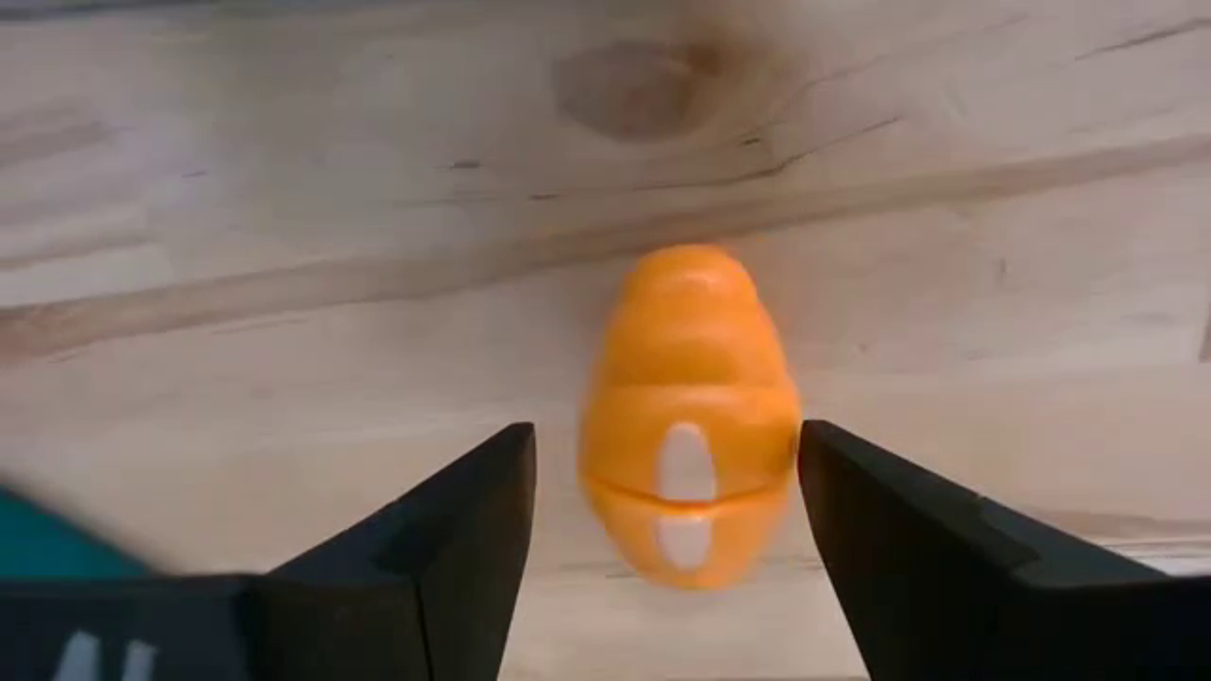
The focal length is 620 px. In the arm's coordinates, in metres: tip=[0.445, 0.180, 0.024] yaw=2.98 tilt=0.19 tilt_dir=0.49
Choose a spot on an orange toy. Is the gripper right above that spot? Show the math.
Orange toy: at (691, 445)
Where the gripper would land: (678, 447)
Offset right in the image ~ 0.001 m
Offset up in the image ~ 0.003 m
Image right, in the arm's axes = (cos(yaw), sin(yaw)) = (cos(2.98), sin(2.98)) = (-0.987, 0.161)
Image up, in the arm's axes = (-sin(yaw), cos(yaw)) = (-0.161, -0.987)
Move = offset right * image right + offset up * image up = 0.001 * (-0.987, 0.161) + 0.003 * (-0.161, -0.987) = (-0.001, -0.003) m
New position = tip + move = (0.445, 0.180) + (-0.001, -0.003) = (0.444, 0.177) m
Length of the move = sqrt((-0.001)**2 + (-0.003)**2) = 0.003 m
Lined up (within 0.02 m)? 0.003 < 0.02, so yes
